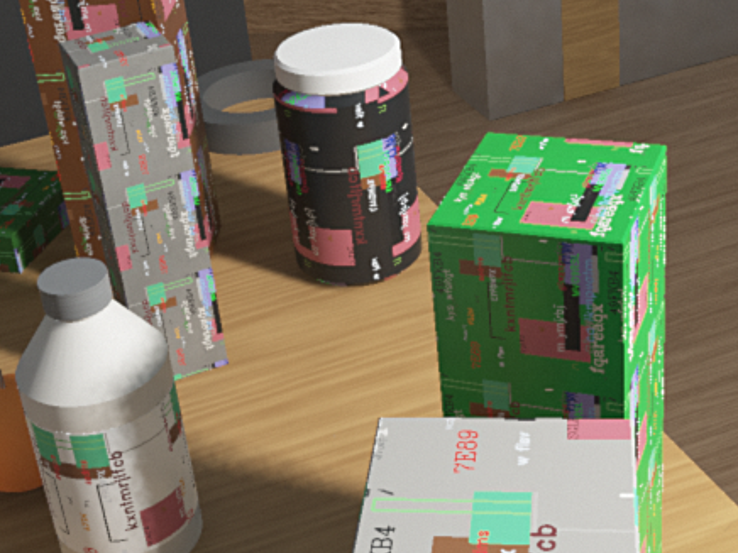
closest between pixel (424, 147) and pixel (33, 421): Pixel (33, 421).
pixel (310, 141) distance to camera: 0.801 m.
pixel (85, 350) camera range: 0.603 m.
